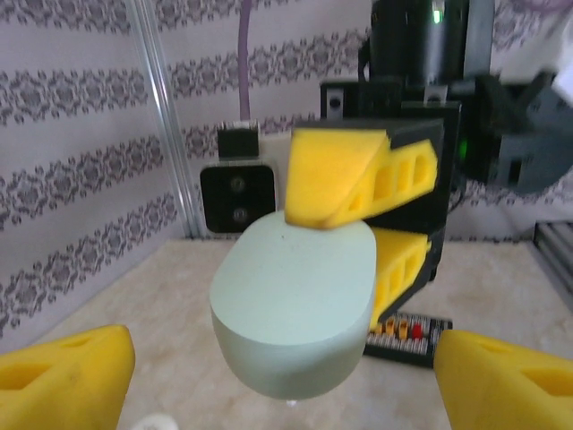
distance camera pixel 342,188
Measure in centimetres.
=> 10 cm.
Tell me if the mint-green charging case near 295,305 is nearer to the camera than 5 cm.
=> No.
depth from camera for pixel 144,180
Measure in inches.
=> 29 in.
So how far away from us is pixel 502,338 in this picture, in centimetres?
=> 39 cm.
